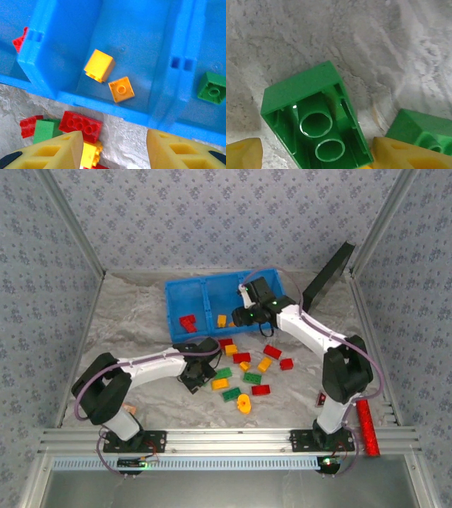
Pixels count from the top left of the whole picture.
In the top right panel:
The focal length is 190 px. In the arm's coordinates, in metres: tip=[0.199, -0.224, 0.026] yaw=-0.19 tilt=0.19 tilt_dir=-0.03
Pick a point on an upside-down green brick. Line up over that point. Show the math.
Upside-down green brick: at (315, 123)
Spot straight below the gripper: (315, 146)
Offset right in the picture ≈ -0.001 m
Offset up in the picture ≈ 0.017 m
Picture right, in the arm's axes = (cos(yaw), sin(yaw)) = (cos(-0.19), sin(-0.19)) = (0.982, -0.189)
Picture up, in the arm's axes = (-sin(yaw), cos(yaw)) = (0.189, 0.982)
Move = offset right × picture right + offset up × picture up = -0.001 × (0.982, -0.189) + 0.017 × (0.189, 0.982) = (0.002, 0.017) m
Target = tip + move = (0.199, -0.224) + (0.002, 0.017) = (0.201, -0.207) m
Distance to move = √(0.002² + 0.017²) = 0.017 m
Lined up before the move (within 0.02 m)? 0.017 < 0.02, so yes
